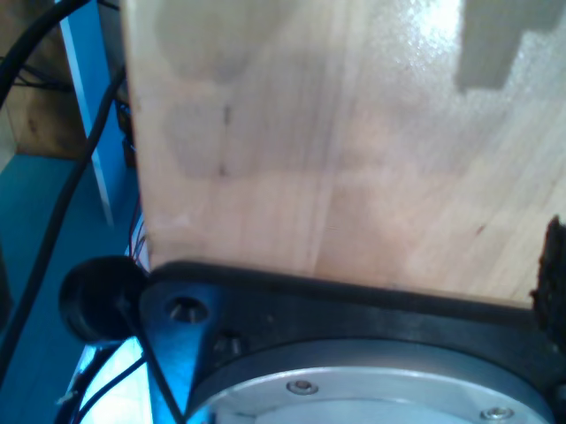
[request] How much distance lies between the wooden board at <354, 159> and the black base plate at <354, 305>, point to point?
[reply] 4 cm.
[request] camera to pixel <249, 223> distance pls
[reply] 12 cm.
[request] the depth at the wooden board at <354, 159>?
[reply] 10 cm.
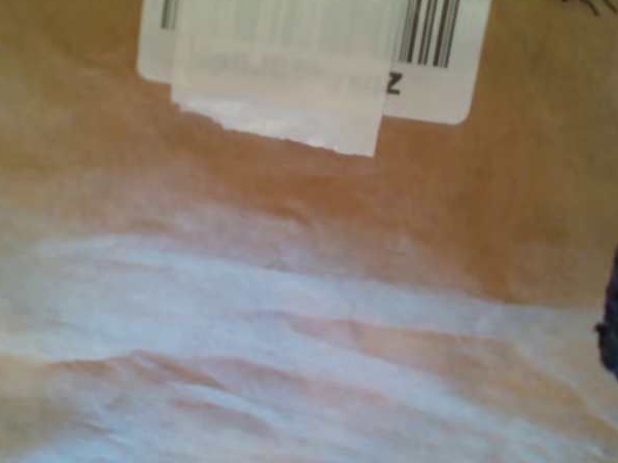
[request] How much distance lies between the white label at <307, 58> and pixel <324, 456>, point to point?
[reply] 16 cm.
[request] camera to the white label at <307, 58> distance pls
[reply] 15 cm.
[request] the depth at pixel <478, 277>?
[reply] 18 cm.
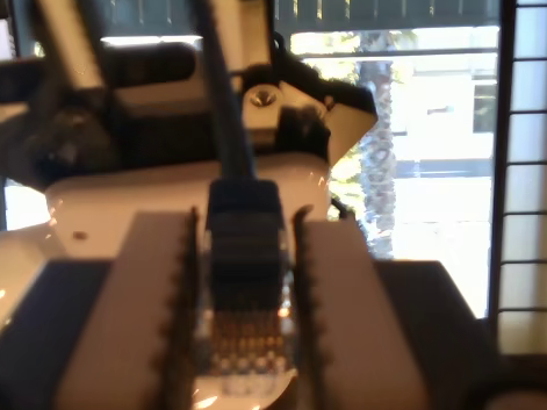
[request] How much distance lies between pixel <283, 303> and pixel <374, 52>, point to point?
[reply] 265 cm.
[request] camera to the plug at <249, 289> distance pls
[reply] 10 cm.
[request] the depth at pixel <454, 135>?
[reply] 255 cm.
